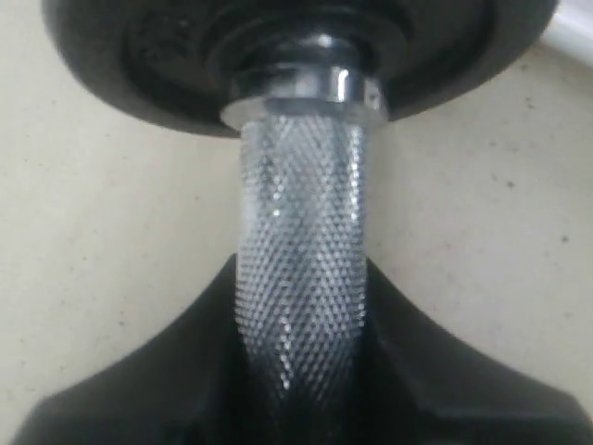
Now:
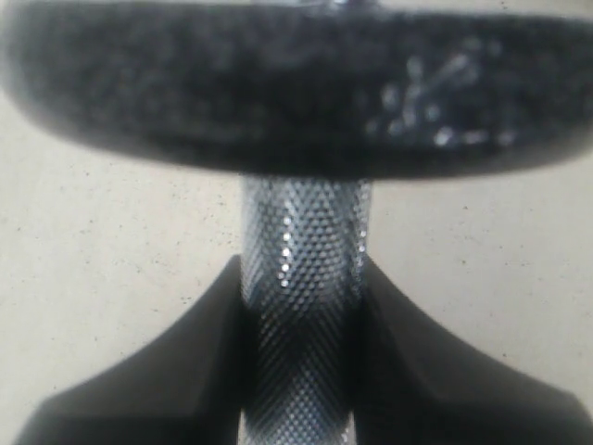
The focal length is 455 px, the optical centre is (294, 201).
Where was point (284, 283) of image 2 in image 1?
moved
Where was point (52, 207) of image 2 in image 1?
out of view
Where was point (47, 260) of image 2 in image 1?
out of view
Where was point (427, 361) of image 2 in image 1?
on the gripper
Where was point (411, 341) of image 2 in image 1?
on the gripper
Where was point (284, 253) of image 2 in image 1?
moved
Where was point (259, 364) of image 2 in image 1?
moved
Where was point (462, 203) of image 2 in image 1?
hidden
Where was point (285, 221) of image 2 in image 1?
moved
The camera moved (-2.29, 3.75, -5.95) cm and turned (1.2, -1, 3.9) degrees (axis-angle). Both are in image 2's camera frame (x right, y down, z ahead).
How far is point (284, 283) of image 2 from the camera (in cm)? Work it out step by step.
In image 1: it moved, so can't triangulate
Depth by eye: about 9.0 cm
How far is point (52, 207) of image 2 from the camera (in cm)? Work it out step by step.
In image 1: out of view, so can't triangulate
Depth by eye: about 24.0 cm
